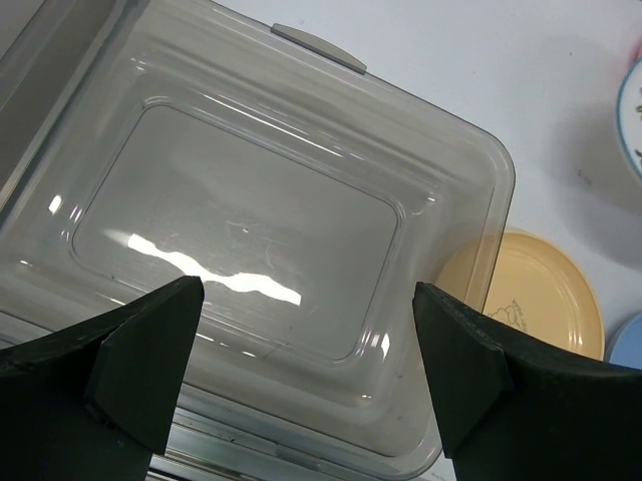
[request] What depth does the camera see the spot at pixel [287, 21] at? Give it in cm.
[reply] 44.7 centimeters.
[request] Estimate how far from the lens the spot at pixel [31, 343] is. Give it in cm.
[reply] 8.4 centimeters.
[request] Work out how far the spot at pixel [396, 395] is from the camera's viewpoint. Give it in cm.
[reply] 38.7 centimeters.
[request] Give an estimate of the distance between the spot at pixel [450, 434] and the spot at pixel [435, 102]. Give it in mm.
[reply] 431 millimeters.
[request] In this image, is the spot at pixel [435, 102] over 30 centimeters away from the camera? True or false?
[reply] True.
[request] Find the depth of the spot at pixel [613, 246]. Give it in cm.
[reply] 46.9 centimeters.
